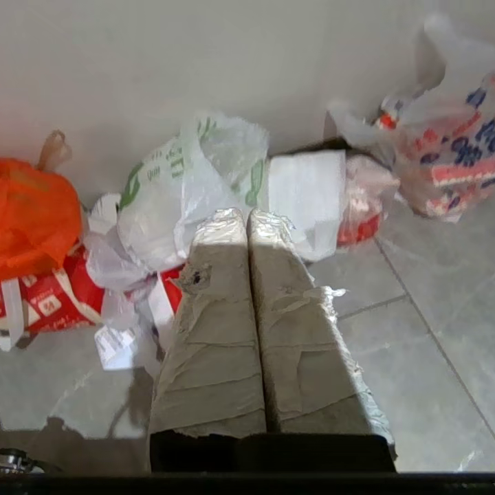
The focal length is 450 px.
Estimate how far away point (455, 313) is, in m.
0.817
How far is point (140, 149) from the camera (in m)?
0.832
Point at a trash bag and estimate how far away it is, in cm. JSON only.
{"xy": [196, 177], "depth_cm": 66.2}
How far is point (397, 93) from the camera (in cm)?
92.7
